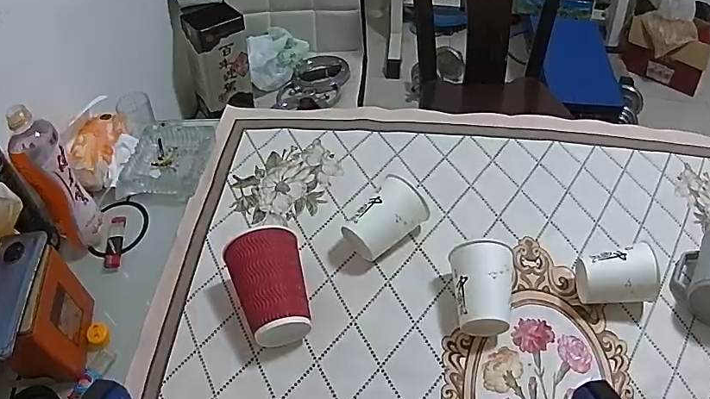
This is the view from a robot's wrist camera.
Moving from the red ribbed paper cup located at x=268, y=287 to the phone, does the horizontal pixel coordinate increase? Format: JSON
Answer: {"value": "no"}
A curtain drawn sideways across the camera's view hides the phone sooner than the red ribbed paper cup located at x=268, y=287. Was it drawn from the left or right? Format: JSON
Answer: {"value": "left"}
